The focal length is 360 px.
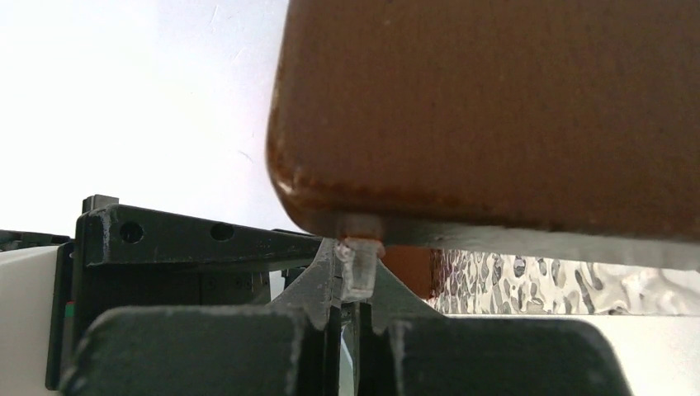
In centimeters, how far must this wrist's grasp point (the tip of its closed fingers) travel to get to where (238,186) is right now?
78.9

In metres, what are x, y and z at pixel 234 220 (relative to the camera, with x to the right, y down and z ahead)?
(-0.302, 0.057, 0.910)

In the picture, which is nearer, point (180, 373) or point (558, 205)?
point (180, 373)

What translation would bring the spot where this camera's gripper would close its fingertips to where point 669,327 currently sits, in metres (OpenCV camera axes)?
(0.204, 0.066, 0.076)

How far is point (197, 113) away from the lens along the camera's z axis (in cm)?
79.8

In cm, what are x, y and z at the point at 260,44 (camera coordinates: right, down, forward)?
(-20.6, -34.1, 78.8)

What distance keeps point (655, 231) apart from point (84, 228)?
0.546 feet

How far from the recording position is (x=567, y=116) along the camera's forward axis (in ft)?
0.264

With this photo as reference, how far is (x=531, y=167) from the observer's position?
0.079 m

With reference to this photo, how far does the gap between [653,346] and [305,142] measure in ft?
0.921

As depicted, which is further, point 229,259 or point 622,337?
point 622,337

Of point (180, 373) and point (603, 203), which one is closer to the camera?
point (180, 373)

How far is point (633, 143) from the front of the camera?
80mm

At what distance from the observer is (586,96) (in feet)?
0.267

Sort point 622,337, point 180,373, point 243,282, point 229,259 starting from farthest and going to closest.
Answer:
point 622,337 → point 243,282 → point 229,259 → point 180,373

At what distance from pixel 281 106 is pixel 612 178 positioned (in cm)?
7.5

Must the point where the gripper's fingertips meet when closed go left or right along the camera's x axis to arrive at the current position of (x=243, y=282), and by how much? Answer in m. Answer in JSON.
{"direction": "left", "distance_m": 0.054}

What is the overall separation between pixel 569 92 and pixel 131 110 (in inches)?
34.28

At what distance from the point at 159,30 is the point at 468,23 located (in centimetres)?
82.3

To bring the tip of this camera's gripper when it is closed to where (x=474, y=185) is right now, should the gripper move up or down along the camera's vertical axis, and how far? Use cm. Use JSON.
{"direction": "up", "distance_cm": 2.0}

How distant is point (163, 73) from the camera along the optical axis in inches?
29.56

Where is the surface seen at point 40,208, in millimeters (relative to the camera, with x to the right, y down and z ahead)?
(-681, 22, 768)

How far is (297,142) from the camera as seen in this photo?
7.7 centimetres

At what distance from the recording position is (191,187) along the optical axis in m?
0.850

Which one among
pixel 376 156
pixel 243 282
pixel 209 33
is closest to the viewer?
pixel 376 156

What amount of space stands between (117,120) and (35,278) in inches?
30.51

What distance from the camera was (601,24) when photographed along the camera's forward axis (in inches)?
3.35
